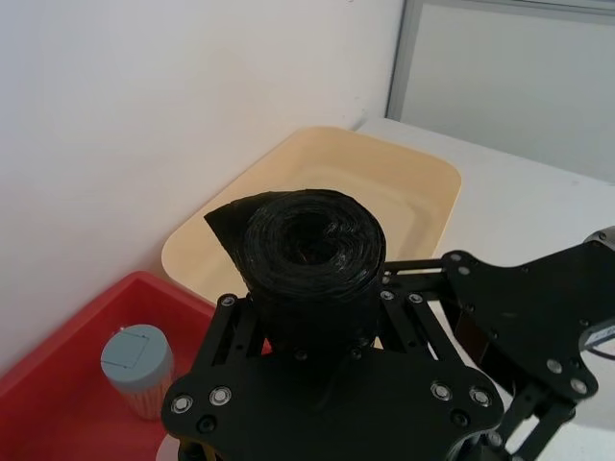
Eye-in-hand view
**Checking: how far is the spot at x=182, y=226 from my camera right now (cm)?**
41.5 centimetres

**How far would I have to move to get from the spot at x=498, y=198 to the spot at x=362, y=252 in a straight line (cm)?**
56.8 centimetres

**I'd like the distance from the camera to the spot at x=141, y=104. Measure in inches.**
12.9 inches

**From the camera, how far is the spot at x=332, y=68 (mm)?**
604 millimetres

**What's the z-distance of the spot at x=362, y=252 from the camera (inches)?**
5.0 inches

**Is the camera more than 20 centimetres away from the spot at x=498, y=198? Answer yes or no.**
yes

